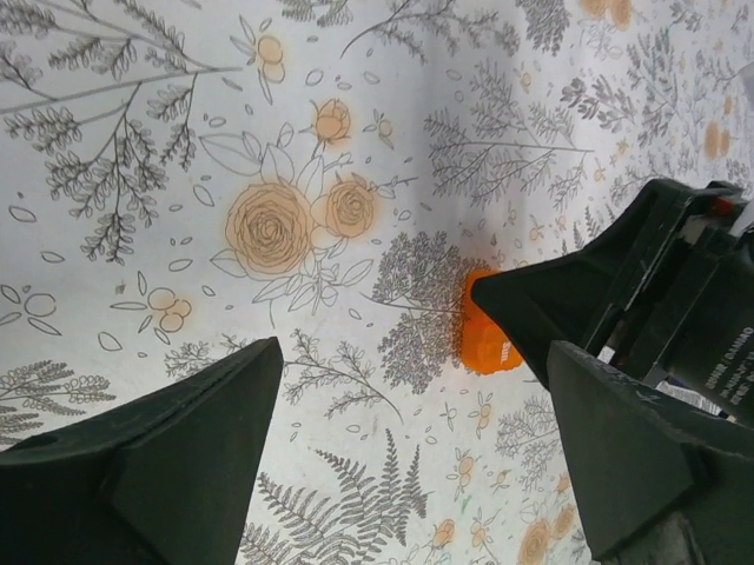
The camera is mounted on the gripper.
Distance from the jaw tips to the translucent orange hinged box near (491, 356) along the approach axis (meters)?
0.076
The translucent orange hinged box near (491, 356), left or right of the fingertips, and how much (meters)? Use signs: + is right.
0.044
